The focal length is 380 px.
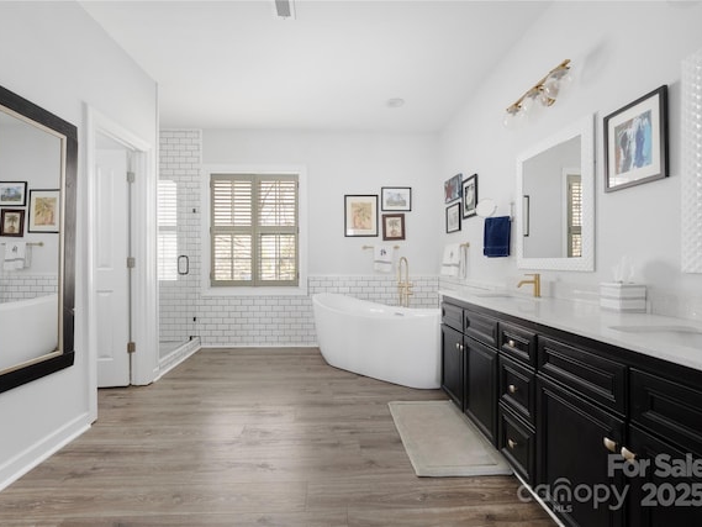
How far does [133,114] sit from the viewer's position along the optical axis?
3370 mm

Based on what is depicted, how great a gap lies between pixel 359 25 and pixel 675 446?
3004 millimetres

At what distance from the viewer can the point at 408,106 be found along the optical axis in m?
4.44

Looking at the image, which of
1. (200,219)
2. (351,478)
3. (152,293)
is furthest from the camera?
(200,219)

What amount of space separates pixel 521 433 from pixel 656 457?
2.72 ft

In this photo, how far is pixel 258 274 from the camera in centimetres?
521

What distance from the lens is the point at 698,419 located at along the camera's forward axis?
1.04 m

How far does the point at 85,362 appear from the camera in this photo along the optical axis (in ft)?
8.85

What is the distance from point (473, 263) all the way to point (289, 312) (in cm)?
249

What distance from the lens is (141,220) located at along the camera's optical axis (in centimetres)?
353

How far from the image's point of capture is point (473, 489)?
202 centimetres

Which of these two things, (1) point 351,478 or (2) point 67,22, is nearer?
(1) point 351,478

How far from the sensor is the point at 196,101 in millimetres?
4241

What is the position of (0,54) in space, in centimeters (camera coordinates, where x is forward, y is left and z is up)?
(198, 185, 110)

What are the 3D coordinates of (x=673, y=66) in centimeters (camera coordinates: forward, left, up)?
(179, -146, 90)

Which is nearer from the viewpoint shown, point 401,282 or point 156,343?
point 156,343

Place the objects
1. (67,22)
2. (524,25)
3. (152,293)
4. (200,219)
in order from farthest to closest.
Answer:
(200,219) → (152,293) → (524,25) → (67,22)

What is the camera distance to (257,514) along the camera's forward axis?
1797 millimetres

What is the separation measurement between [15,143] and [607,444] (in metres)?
3.08

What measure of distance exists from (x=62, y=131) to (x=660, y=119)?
3.34 meters

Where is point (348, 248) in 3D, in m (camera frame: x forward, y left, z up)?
(5.33, 0.04, 0.21)

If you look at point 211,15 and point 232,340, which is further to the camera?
point 232,340

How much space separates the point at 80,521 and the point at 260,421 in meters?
1.23
